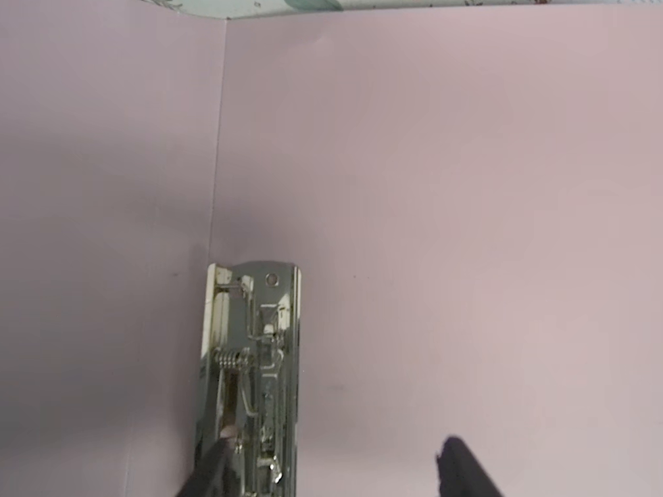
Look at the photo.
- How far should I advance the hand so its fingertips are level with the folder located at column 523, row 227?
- approx. 11.2 cm
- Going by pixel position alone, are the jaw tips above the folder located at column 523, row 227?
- no
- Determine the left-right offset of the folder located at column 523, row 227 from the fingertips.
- 8.6 cm right
